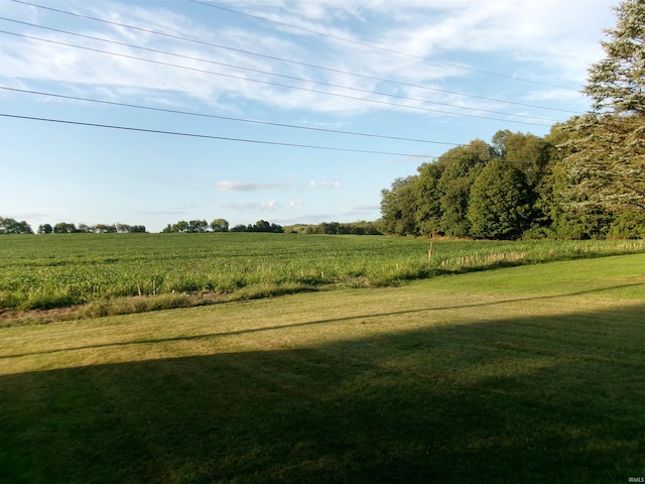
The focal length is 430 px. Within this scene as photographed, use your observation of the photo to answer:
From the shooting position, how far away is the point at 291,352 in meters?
7.45

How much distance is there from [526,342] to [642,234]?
50176 mm

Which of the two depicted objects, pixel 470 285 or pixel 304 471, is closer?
pixel 304 471

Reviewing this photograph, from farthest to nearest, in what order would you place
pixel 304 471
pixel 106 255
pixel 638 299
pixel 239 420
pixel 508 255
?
1. pixel 106 255
2. pixel 508 255
3. pixel 638 299
4. pixel 239 420
5. pixel 304 471

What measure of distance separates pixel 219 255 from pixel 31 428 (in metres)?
42.5

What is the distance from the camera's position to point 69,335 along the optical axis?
995 centimetres

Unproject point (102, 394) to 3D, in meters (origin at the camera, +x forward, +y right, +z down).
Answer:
(5.69, -2.93, 2.03)

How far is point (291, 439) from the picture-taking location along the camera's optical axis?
13.6 ft

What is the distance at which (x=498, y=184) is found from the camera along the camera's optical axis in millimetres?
59438

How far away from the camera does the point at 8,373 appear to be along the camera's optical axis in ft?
23.0

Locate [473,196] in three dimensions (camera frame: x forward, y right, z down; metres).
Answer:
(63.22, 22.30, -6.79)

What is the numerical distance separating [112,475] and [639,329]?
9.15 metres

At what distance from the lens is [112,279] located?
20344mm

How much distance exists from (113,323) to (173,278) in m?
9.10

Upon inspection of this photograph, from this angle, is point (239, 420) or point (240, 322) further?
point (240, 322)

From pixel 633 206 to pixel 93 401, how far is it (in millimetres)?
20574

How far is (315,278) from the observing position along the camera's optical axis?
21000 millimetres

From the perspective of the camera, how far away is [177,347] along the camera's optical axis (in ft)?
26.9

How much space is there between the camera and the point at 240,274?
21.3m

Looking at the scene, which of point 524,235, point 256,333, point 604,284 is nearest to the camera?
point 256,333

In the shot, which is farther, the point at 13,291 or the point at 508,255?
the point at 508,255

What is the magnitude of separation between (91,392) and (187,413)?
1835 millimetres

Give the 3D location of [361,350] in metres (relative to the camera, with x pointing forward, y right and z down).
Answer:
(7.32, 0.67, 1.86)
